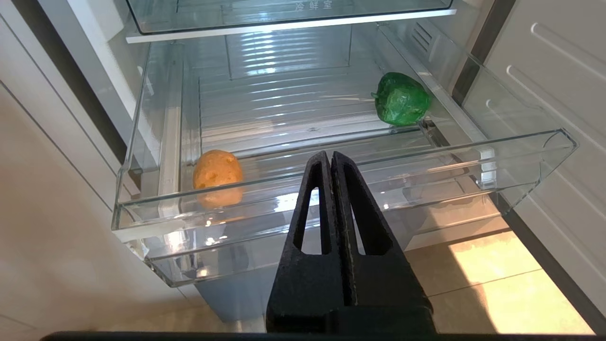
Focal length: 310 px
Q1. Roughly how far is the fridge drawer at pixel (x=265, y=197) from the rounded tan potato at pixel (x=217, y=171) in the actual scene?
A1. around 12.2 centimeters

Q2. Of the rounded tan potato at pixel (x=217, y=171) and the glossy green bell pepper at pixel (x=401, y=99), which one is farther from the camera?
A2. the glossy green bell pepper

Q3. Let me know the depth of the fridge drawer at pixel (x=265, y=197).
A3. around 26.5 centimeters

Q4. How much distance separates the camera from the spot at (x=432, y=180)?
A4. around 31.8 centimeters

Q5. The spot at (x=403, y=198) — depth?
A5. around 32.6 centimeters

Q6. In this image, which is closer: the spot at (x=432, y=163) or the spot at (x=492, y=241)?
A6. the spot at (x=432, y=163)

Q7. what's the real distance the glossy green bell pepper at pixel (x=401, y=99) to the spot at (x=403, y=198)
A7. around 19.6 centimeters

